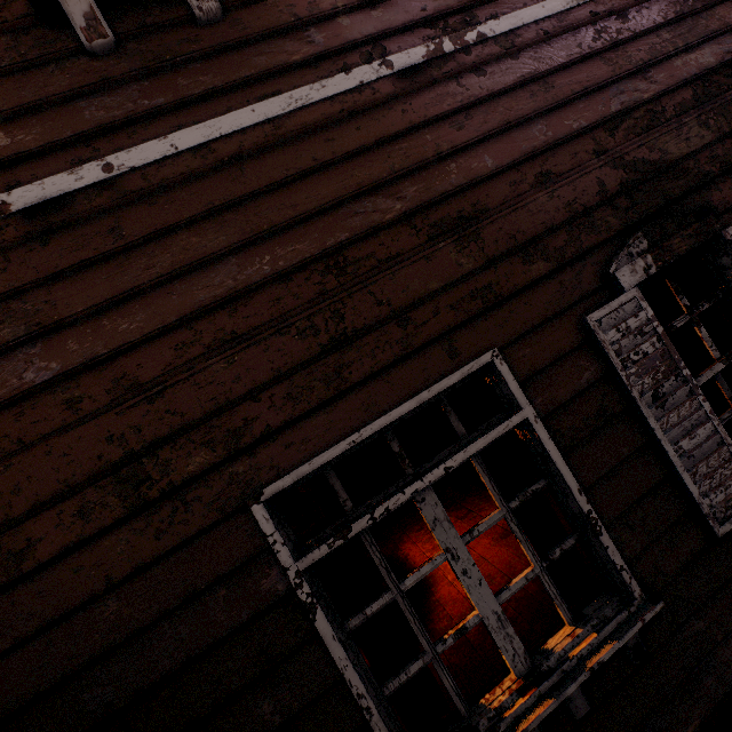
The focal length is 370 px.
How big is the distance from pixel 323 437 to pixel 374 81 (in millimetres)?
1963

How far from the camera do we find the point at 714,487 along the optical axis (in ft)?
6.56

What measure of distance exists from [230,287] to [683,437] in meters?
2.52

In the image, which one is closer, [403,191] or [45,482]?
[45,482]

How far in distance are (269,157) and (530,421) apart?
190 centimetres

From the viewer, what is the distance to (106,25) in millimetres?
1780

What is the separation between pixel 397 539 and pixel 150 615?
5.21 meters

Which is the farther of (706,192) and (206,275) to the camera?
(706,192)

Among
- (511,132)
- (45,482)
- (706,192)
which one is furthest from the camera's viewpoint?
(706,192)

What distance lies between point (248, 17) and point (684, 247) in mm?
2793

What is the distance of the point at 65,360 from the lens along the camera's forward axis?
157 cm

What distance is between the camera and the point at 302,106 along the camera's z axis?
6.36 feet

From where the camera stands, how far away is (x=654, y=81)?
7.89 feet

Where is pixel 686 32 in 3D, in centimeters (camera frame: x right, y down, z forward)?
(221, -230, 252)

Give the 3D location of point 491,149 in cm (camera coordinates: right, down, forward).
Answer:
(72, -125, 212)

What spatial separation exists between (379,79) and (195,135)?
3.47 feet

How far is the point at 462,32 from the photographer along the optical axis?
218cm

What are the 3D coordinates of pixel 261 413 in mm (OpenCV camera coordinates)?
(-483, 219, 1688)

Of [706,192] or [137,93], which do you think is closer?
[137,93]

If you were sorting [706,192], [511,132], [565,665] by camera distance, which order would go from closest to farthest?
[565,665], [511,132], [706,192]

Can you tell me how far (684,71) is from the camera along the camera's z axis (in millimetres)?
2465

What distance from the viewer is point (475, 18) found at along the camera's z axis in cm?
223

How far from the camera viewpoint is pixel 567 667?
173 centimetres
